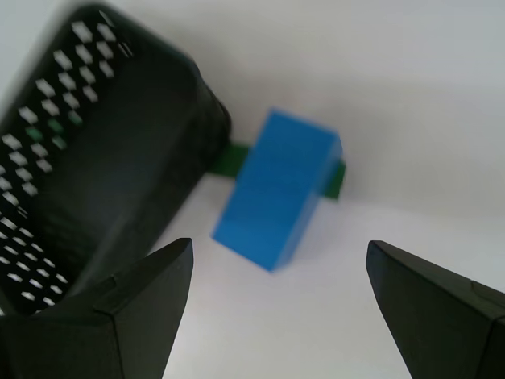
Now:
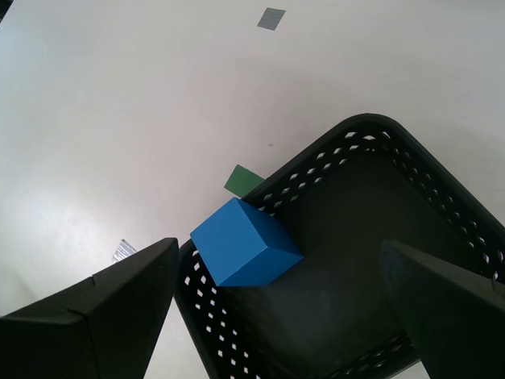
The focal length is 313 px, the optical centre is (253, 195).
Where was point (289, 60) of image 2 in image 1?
out of view
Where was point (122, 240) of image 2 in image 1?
out of view
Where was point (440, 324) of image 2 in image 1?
on the gripper
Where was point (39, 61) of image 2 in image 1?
out of view
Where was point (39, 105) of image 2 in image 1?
out of view
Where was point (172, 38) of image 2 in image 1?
out of view
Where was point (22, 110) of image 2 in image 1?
out of view
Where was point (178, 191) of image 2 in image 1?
out of view
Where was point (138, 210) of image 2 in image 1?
out of view
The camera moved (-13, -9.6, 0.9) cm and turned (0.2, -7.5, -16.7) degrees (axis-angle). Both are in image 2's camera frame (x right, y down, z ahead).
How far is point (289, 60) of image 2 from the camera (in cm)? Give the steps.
Match in image 1: out of view, so can't triangulate
Depth by eye ≈ 29.8 cm
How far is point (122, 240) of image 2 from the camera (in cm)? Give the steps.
Match in image 1: out of view, so can't triangulate
Depth by eye ≈ 33.5 cm
